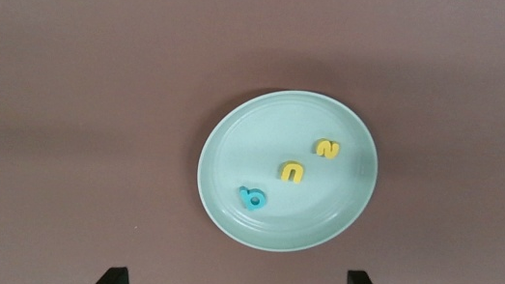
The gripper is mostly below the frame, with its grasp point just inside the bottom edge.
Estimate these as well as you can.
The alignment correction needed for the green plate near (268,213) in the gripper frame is 2 centimeters right and 6 centimeters down.
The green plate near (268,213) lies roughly 28 centimeters from the fingertips.
